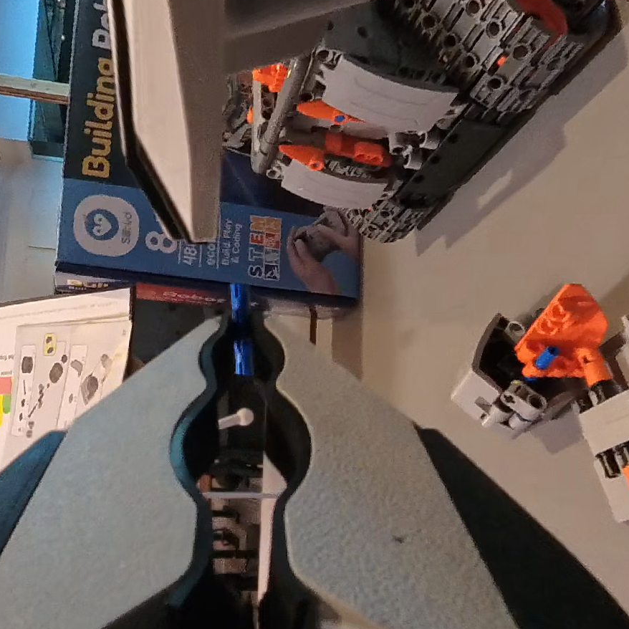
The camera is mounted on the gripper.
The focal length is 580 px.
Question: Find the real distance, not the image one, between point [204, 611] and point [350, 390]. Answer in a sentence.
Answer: From point [204, 611] to point [350, 390] it is 4.7 centimetres.

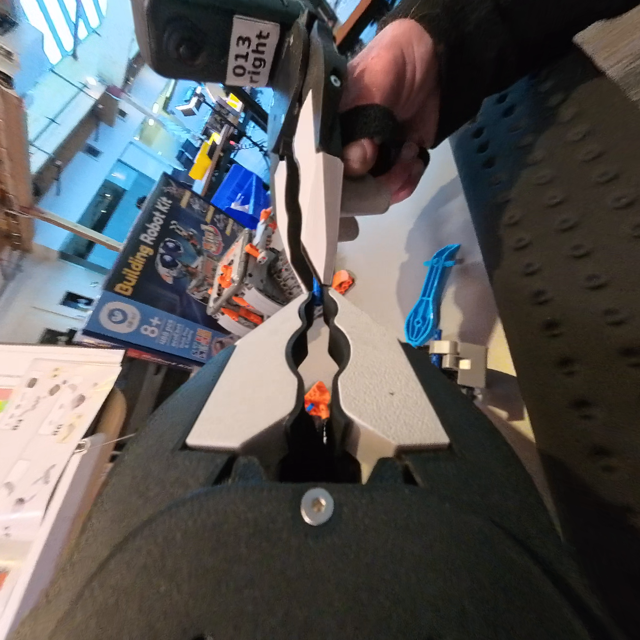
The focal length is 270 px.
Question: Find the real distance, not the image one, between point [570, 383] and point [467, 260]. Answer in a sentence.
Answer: From point [570, 383] to point [467, 260] it is 12.2 centimetres.

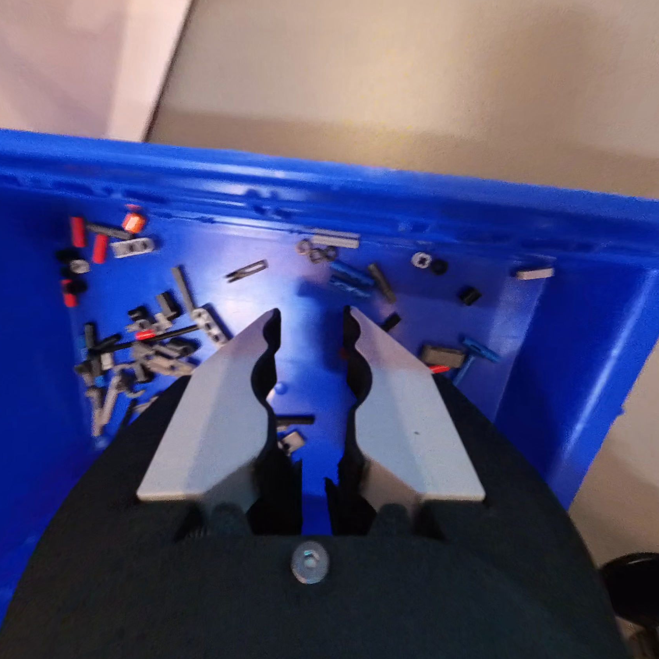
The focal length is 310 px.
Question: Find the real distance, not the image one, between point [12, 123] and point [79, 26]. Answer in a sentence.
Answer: From point [12, 123] to point [79, 26] it is 5.7 centimetres.

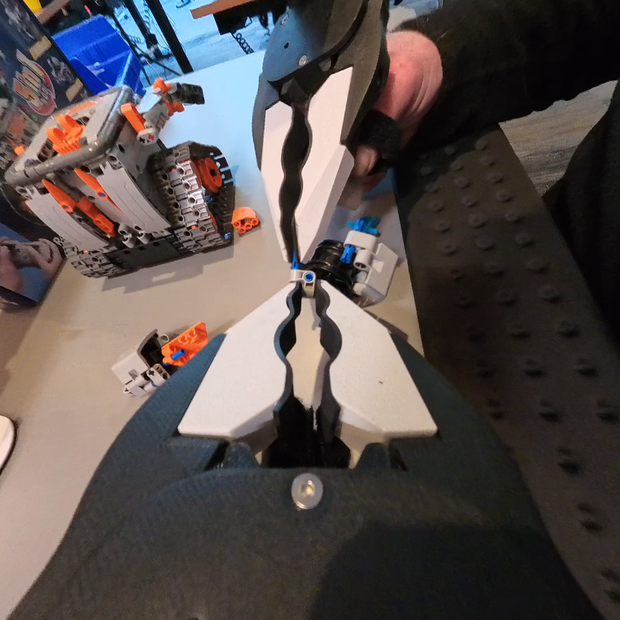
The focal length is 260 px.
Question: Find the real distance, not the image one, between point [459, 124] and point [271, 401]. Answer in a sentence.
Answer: From point [459, 124] to point [271, 401] it is 28.1 centimetres.

